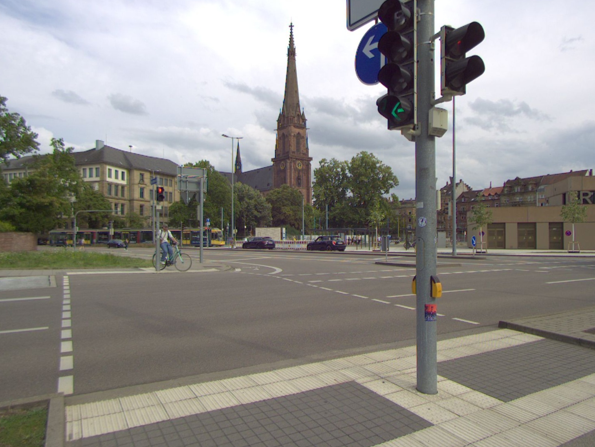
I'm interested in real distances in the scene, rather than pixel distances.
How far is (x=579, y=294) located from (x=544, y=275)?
3.71 metres

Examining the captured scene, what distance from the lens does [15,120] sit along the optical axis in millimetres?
51691

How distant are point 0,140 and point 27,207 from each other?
9478 millimetres

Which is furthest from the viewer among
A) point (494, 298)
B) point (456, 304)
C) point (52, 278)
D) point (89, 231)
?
point (89, 231)

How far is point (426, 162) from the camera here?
3.71 m

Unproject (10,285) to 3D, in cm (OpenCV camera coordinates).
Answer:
(-658, 138, 904)

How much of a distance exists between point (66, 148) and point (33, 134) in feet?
16.2

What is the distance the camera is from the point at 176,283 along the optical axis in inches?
397

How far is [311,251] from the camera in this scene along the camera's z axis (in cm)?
3044

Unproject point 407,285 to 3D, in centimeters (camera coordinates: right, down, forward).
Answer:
(106, 57, 388)

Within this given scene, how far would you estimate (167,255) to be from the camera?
15.6 meters

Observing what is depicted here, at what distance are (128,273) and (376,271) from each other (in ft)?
26.4

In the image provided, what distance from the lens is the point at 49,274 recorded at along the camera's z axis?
37.7 ft

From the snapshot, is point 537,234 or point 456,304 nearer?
point 456,304

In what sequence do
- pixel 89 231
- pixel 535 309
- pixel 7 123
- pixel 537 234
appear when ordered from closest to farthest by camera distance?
pixel 535 309 → pixel 537 234 → pixel 7 123 → pixel 89 231

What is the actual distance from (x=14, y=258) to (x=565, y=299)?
19056 millimetres

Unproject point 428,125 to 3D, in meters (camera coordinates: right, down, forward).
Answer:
(1.17, -0.84, 3.61)

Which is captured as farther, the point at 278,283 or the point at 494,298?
the point at 278,283

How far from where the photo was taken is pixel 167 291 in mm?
8959

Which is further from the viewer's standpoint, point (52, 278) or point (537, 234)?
point (537, 234)

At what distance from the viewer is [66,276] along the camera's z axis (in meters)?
11.0

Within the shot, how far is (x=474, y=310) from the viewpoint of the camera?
7.38 meters

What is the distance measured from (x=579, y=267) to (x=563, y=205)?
2612cm
